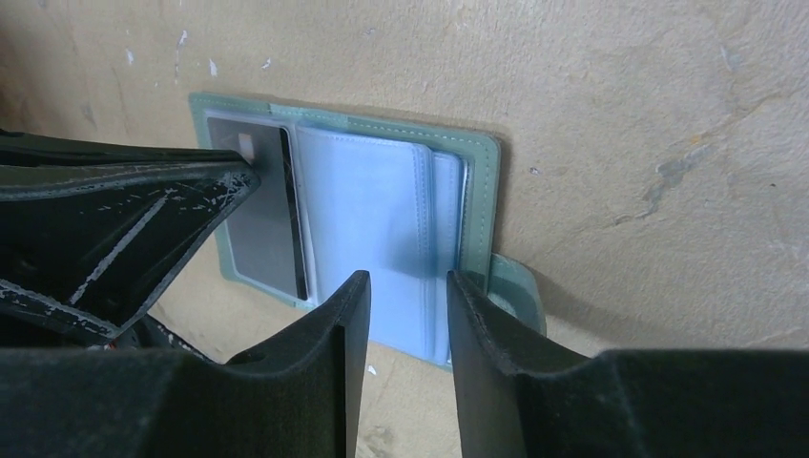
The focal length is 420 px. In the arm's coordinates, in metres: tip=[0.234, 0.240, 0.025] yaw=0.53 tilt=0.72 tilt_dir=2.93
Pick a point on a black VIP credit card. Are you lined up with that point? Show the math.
Black VIP credit card: pixel (262, 223)
Going straight down, the gripper lands at: (421, 267)
Error right in the image ~ -0.091 m
Error up in the image ~ -0.002 m
Image right, in the arm's axes = (cos(yaw), sin(yaw)) = (cos(0.53), sin(0.53)) = (0.863, 0.506)
Image up, in the arm's axes = (-sin(yaw), cos(yaw)) = (-0.506, 0.863)
Move = error right * image right + error up * image up = -0.091 * (0.863, 0.506) + (-0.002) * (-0.506, 0.863) = (-0.078, -0.048) m
New position = tip + move = (0.234, 0.240) + (-0.078, -0.048) = (0.156, 0.192) m
Distance to move = sqrt((-0.078)**2 + (-0.048)**2) = 0.092 m
Lined up (within 0.02 m)? 0.092 >= 0.02, so no
